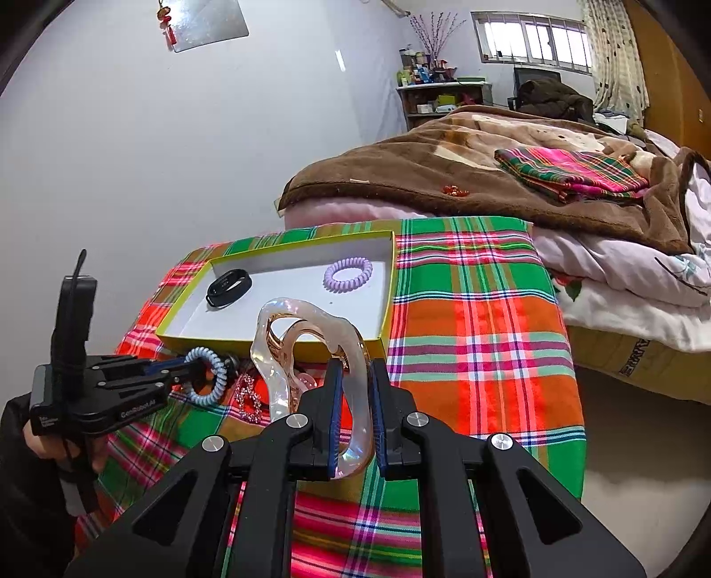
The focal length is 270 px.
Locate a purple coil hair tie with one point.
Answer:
[348, 274]

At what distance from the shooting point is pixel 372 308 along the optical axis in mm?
260

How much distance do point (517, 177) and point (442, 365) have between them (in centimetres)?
54.8

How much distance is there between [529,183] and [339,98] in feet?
4.471

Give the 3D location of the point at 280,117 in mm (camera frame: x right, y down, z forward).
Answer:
(-352, -875, 1075)

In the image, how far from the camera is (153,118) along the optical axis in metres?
0.622

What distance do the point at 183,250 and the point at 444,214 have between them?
953 mm

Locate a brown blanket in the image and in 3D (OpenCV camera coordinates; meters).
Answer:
(445, 178), at (0.193, -0.252, 0.513)

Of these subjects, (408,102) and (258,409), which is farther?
(408,102)

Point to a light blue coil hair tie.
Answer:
(209, 378)

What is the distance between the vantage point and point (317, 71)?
44.37 inches

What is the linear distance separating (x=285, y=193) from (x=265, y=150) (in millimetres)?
694

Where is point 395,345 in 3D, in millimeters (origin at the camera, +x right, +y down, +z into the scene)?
(35, 39, 225)

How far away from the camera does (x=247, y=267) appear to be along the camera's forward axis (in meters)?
0.365

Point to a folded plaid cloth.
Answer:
[573,174]

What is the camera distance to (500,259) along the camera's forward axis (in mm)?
264

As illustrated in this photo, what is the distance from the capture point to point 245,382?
223 millimetres

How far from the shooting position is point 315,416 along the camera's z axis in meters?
0.080

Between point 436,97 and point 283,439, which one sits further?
point 436,97

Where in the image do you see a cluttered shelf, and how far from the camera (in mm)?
(440, 98), 1723 mm

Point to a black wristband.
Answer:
(229, 287)

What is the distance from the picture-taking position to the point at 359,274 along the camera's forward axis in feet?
0.997

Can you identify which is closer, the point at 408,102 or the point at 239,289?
the point at 239,289
